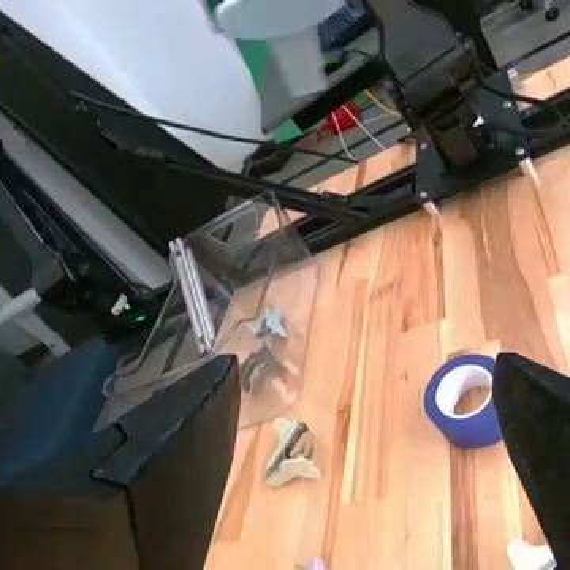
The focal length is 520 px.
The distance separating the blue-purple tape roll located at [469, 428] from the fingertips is 0.253 m.
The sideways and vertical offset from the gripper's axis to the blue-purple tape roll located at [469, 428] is 0.081 m right and 0.150 m down.
